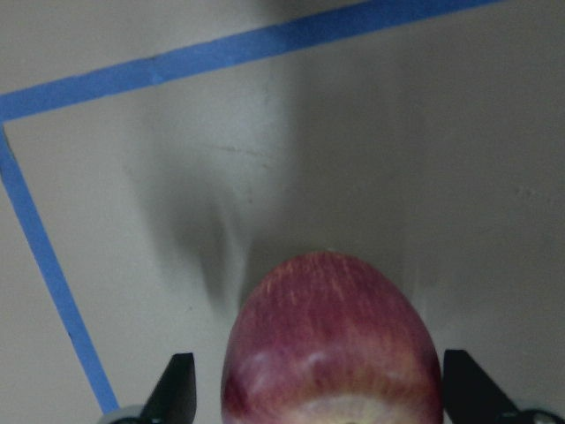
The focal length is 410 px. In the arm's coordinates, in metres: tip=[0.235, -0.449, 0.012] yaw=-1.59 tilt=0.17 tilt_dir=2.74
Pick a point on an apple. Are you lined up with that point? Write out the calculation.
Apple: pixel (330, 346)
Spot straight below the gripper: (316, 334)
Offset right in the image ~ 0.003 m
Offset up in the image ~ 0.030 m (measured parallel to the ground, though from here the point appears below the landing spot)
Image right, in the arm's axes = (cos(yaw), sin(yaw)) = (cos(-1.59), sin(-1.59)) = (-0.019, -1.000)
Image up, in the arm's axes = (-sin(yaw), cos(yaw)) = (1.000, -0.019)
Move = offset right * image right + offset up * image up = 0.003 * (-0.019, -1.000) + 0.030 * (1.000, -0.019) = (0.030, -0.004) m
Goal = tip + move = (0.235, -0.449) + (0.030, -0.004) = (0.265, -0.453) m
Distance to move = sqrt(0.030**2 + (-0.004)**2) = 0.030 m
Lined up (within 0.02 m)? 0.030 >= 0.02, so no
